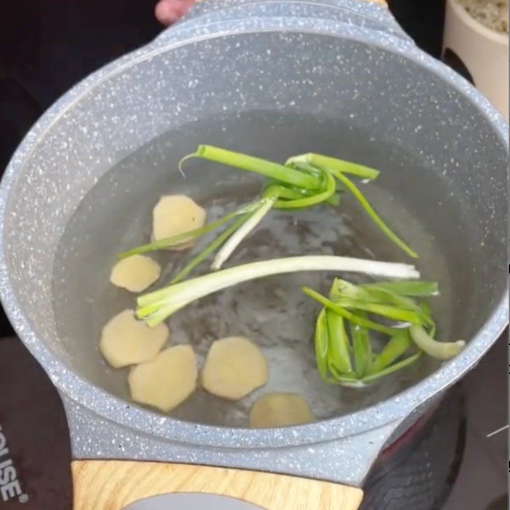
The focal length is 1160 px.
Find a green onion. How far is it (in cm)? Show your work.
Location: (252, 272)
Edge pixels: (137, 301), (412, 266)
Size in the image = sqrt((412 - 137)^2 + (301 - 266)^2) = 277 px
Physical size: about 12.5 cm
Depth = focal length * physical size / size in the image = 1160 * 12.5 / 277 = 52.3 cm
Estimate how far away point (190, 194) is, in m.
0.571
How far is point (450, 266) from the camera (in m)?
0.526
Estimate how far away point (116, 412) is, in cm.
41.4
